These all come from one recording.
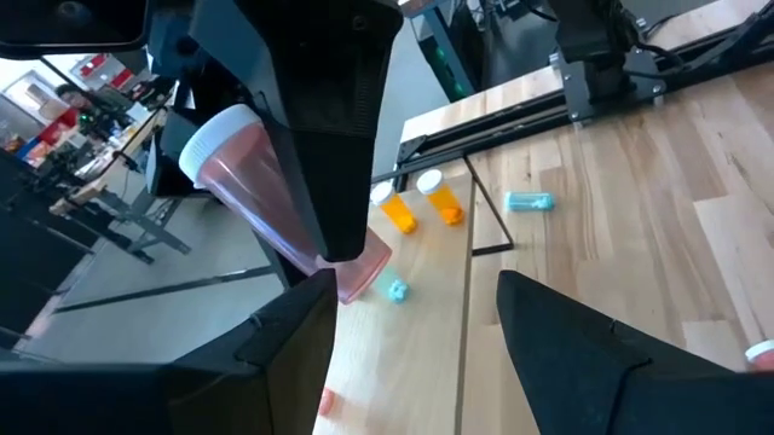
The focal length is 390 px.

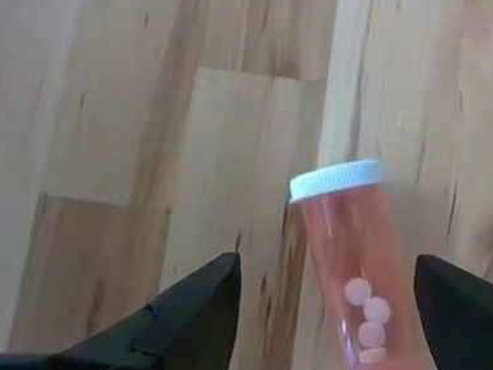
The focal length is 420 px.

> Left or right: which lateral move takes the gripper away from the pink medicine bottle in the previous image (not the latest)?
Right.
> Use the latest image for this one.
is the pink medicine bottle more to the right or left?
Right.
